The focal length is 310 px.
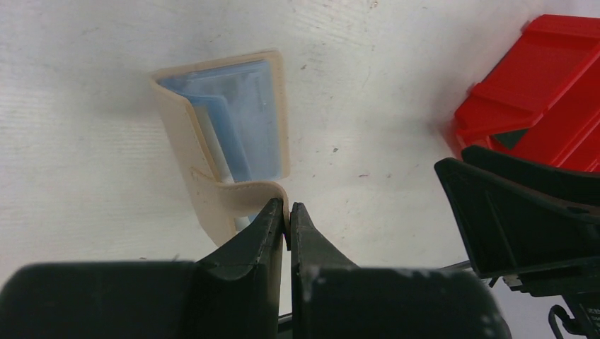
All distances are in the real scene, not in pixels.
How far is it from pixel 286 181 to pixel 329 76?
9.7cm

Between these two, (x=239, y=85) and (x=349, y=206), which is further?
(x=349, y=206)

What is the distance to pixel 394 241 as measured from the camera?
0.42 metres

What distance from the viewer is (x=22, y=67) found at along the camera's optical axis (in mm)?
154

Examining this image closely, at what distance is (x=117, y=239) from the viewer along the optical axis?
0.22 metres

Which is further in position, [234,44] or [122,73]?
[234,44]

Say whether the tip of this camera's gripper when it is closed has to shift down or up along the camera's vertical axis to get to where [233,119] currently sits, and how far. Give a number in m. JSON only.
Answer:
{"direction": "up", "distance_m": 0.055}

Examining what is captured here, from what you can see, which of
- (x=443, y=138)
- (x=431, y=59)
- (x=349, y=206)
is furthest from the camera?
(x=443, y=138)

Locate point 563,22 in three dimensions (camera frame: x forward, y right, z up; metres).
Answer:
(0.316, 0.276, 0.158)

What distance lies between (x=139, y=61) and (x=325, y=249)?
161mm

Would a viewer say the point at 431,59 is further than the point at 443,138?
No

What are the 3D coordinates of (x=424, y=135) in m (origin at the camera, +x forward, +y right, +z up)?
(0.343, 0.142, 0.043)

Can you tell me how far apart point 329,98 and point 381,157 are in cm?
10.3

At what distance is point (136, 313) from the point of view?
2.9cm

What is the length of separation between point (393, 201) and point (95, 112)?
31.6 centimetres

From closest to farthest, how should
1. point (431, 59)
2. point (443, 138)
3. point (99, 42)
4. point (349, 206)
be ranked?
point (99, 42) → point (431, 59) → point (349, 206) → point (443, 138)

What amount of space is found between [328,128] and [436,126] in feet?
0.50

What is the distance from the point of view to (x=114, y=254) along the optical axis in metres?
0.23

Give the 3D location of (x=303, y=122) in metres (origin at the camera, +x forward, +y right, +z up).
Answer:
(0.255, 0.005, 0.042)

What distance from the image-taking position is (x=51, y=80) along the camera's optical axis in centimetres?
16.2

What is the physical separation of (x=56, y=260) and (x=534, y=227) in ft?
1.02

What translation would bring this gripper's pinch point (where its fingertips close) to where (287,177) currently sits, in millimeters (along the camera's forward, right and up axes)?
(125, -4, 13)

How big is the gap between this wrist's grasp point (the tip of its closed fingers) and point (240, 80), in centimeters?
10.6

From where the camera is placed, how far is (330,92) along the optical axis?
10.00 inches

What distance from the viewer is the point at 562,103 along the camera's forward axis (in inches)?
14.98

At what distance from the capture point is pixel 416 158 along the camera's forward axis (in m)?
0.36

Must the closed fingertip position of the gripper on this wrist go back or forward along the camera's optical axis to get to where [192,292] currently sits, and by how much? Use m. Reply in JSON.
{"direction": "back", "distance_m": 0.114}
